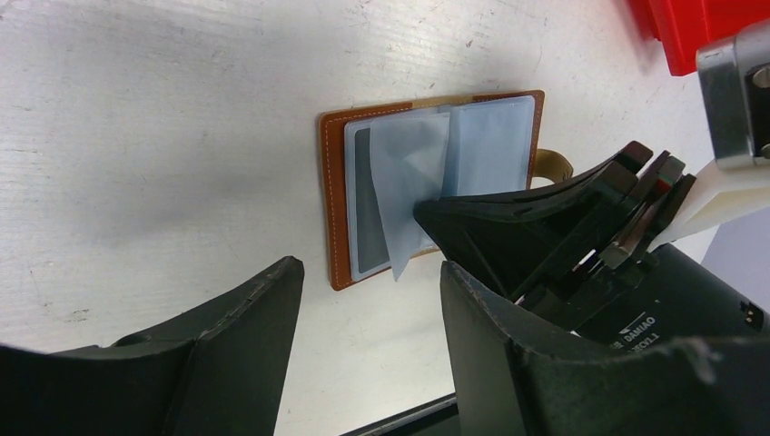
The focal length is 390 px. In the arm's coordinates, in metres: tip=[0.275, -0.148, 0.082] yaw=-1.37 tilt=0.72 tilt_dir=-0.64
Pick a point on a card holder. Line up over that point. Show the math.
Card holder: pixel (332, 122)
Spot straight below the gripper: (295, 204)
Offset right in the image: about 0.022 m
Offset up in the image: about 0.041 m
Image right, in the arm's axes = (cos(yaw), sin(yaw)) = (cos(-1.37), sin(-1.37)) = (0.199, -0.980)
Image up, in the arm's axes = (-sin(yaw), cos(yaw)) = (0.980, 0.199)
Move = offset right * image right + offset up * image up = 0.022 * (0.199, -0.980) + 0.041 * (0.980, 0.199) = (0.045, -0.013) m
Goal = tip + move = (0.275, -0.148) + (0.045, -0.013) = (0.320, -0.161) m
Length of the move = sqrt(0.045^2 + (-0.013)^2) = 0.047 m
Lined up already (within 0.02 m)? 0.047 >= 0.02, so no
